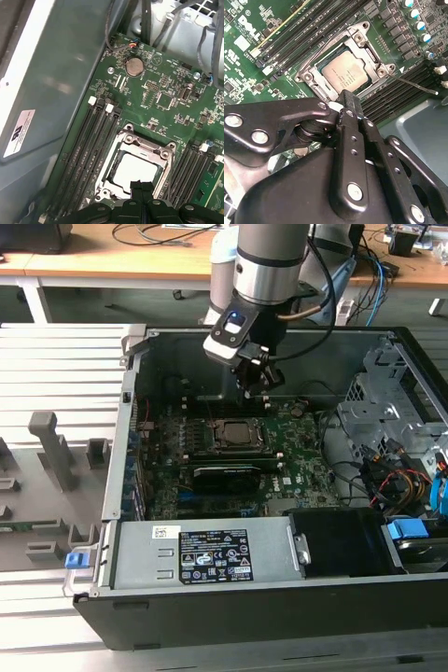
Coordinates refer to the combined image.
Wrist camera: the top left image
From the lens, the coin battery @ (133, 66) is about 21.9 cm away.
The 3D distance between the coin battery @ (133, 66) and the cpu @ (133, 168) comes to 11.9 cm.
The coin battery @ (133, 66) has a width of 2.0 cm.
